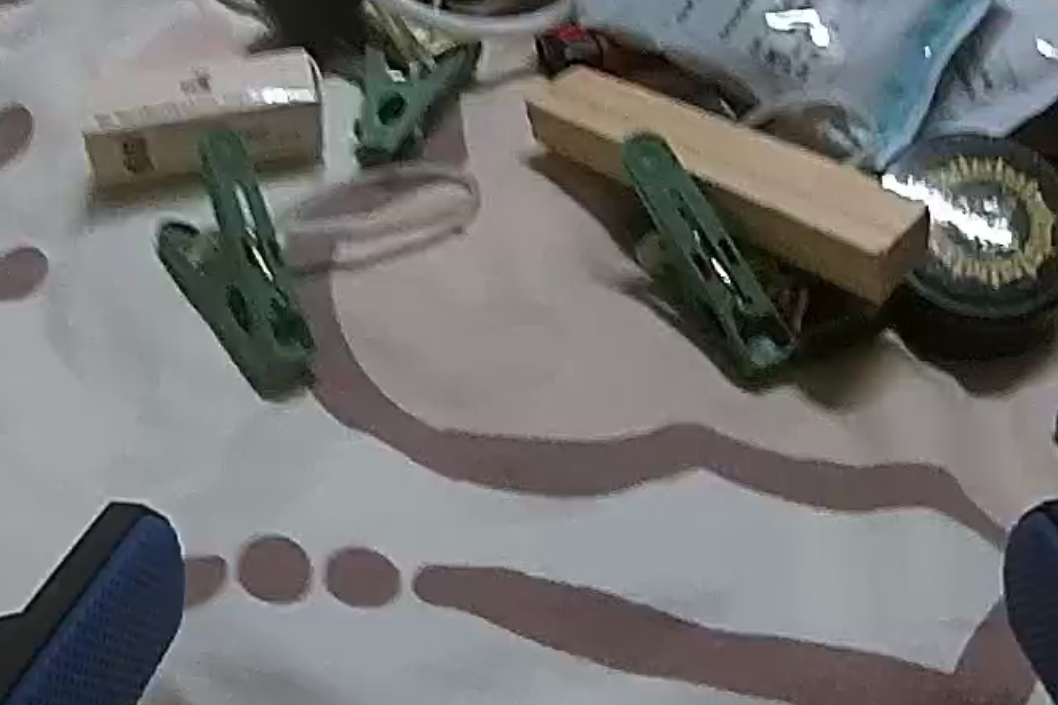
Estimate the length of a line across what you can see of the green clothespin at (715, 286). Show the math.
True size ≈ 5.1 cm
Endpoints: (623, 152), (776, 373)
Apparent size = √((776 − 623)² + (373 − 152)²) = 269 px
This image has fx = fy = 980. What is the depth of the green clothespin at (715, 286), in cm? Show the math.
Depth = focal length × true size ÷ apparent size = 980 × 5.1 ÷ 269 = 18.6 cm
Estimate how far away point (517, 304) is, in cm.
19.5
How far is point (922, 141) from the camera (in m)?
0.203
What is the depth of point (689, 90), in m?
0.241
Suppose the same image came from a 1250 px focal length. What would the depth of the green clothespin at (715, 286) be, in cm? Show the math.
Depth = focal length × true size ÷ apparent size = 1250 × 5.1 ÷ 269 = 23.7 cm
